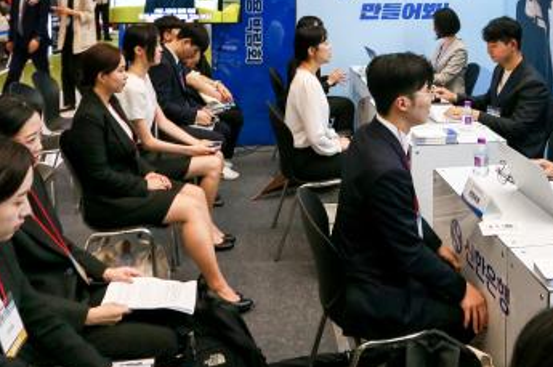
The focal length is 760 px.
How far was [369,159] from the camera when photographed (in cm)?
236

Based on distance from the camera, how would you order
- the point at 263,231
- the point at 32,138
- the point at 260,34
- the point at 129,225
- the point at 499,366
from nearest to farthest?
the point at 499,366, the point at 32,138, the point at 129,225, the point at 263,231, the point at 260,34

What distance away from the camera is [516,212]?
237 cm

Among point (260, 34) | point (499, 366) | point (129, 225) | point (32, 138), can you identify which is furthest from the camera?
point (260, 34)

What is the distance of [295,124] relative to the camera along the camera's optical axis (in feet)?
14.1

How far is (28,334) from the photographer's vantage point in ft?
6.56

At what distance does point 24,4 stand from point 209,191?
14.7 feet

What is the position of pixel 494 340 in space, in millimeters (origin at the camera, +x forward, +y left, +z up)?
(2288, -670, -484)

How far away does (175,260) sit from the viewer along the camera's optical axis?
13.4 ft

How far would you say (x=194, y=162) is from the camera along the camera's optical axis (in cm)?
428

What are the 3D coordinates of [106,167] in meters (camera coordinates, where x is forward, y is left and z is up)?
(3.35, 0.73, 0.07)

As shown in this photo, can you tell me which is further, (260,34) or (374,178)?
(260,34)

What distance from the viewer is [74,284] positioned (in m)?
2.56

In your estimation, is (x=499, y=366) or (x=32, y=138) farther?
(x=32, y=138)

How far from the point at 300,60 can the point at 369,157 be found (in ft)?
7.83

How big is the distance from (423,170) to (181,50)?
2.16m

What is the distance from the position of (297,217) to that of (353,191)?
252cm

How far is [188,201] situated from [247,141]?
3622mm

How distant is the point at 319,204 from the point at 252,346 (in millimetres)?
525

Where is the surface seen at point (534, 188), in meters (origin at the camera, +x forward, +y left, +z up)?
(2.41, -0.84, -0.02)

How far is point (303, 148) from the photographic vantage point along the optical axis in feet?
13.9

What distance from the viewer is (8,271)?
1964 millimetres
